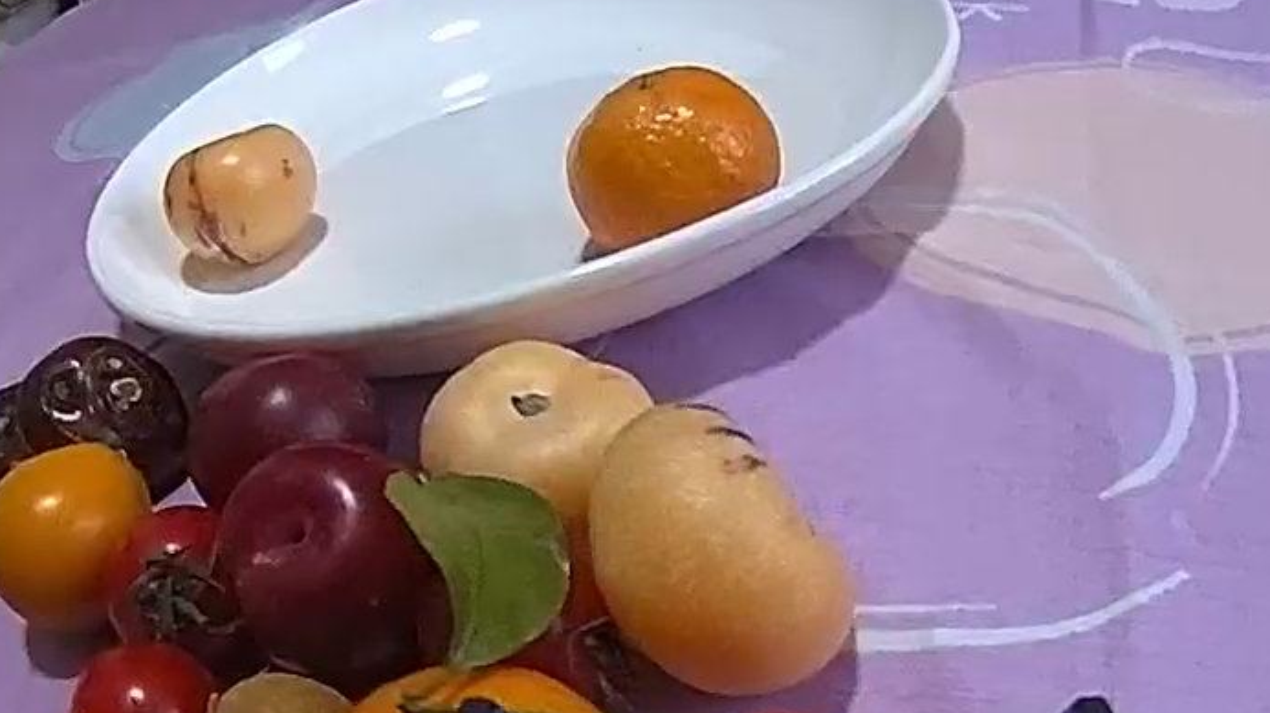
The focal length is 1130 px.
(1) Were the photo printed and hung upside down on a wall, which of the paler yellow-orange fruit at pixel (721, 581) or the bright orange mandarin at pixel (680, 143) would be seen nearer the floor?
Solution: the bright orange mandarin
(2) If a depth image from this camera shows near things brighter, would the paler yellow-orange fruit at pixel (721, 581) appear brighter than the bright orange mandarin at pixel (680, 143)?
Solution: yes
